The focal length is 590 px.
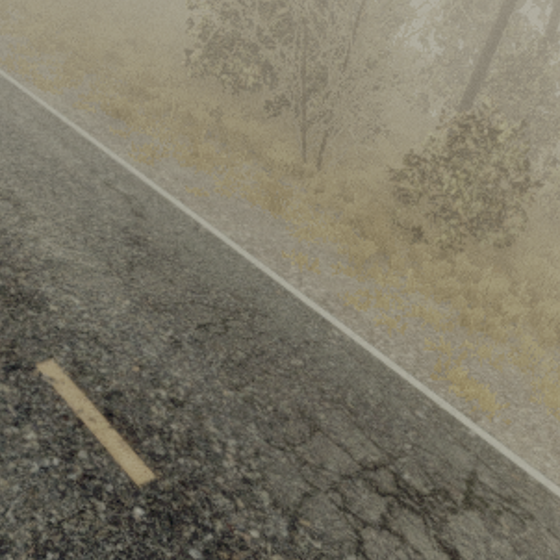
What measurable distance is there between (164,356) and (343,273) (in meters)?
4.06

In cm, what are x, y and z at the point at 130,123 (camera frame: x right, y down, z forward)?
(-304, -318, 1313)

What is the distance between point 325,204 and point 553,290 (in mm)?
4691

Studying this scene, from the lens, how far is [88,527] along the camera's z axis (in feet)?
14.7

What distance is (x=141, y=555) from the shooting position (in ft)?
14.3

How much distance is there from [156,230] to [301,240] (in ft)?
8.36

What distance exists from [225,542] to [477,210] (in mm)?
8327

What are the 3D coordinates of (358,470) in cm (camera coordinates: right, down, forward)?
(78, 188, 561)

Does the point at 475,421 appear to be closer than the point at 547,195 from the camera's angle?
Yes

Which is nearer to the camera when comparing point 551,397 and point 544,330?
point 551,397

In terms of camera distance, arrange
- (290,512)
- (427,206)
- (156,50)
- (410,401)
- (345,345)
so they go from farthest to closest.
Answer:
(156,50)
(427,206)
(345,345)
(410,401)
(290,512)

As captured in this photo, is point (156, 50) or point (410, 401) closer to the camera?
point (410, 401)

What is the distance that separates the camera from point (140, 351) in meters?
6.43

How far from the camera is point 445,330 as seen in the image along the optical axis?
29.0 feet

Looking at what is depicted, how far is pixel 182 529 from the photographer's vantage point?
462 cm

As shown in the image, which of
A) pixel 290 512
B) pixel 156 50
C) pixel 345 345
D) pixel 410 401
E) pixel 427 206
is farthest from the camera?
pixel 156 50

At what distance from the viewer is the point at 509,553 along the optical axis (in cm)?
511

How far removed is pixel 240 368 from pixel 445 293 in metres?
4.63

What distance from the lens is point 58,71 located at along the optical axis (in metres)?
14.8

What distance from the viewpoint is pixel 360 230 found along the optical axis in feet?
36.4

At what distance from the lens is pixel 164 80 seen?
16787mm

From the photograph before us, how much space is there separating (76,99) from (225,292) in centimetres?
787

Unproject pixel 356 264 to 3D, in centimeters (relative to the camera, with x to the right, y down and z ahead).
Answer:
(132, -23, 993)
